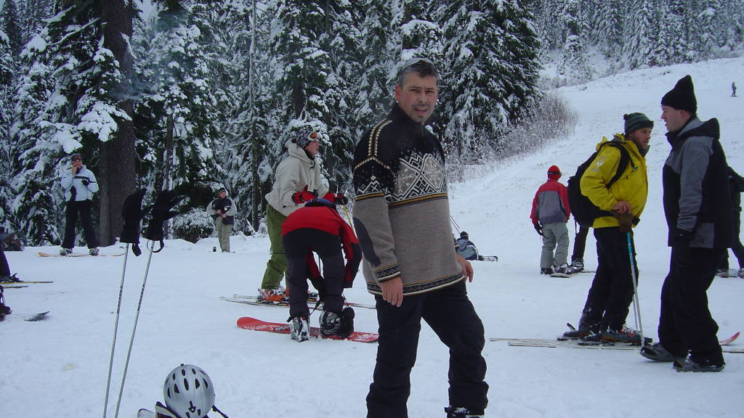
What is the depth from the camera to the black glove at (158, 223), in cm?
295.1
